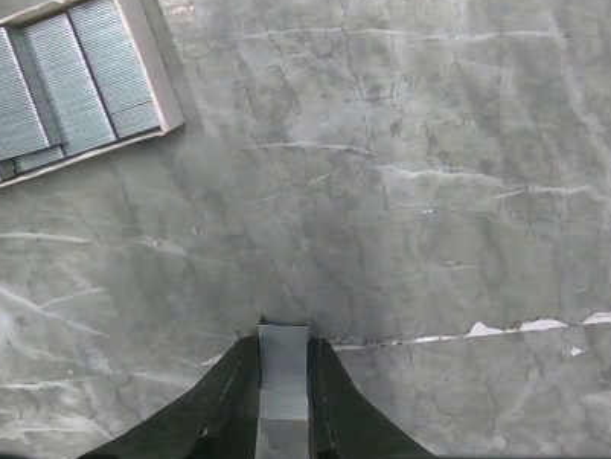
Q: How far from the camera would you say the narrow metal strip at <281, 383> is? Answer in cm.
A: 15.2 centimeters.
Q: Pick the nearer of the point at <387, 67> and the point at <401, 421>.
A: The point at <387, 67>.
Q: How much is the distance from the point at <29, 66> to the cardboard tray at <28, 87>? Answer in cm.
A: 0.5 centimeters.
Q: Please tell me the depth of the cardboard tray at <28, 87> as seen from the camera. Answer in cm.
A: 12.4 centimeters.
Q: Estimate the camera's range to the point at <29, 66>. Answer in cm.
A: 12.5 centimeters.
